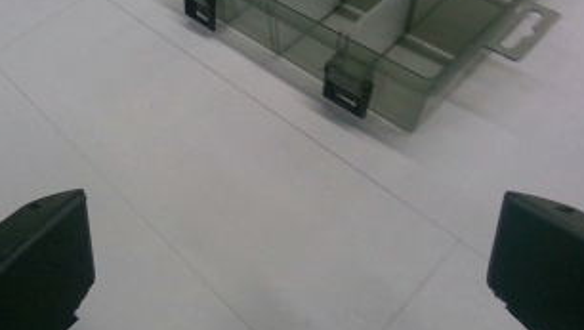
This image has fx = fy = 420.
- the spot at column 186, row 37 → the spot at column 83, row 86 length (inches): 2.9
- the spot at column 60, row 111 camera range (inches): 9.6
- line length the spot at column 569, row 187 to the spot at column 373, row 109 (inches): 3.9
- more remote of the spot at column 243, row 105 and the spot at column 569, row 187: spot at column 243, row 105
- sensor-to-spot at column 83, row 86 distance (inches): 10.0
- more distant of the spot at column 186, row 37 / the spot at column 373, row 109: spot at column 186, row 37
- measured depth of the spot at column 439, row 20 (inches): 9.6
